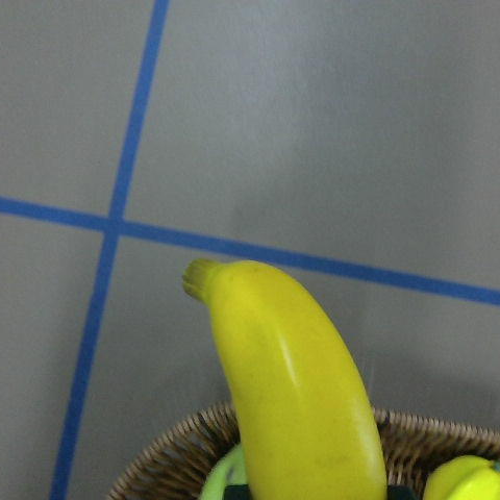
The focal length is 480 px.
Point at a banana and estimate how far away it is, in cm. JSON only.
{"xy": [310, 442], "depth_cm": 12.5}
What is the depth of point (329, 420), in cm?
12.8
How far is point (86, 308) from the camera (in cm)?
30.9
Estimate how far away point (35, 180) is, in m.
0.318
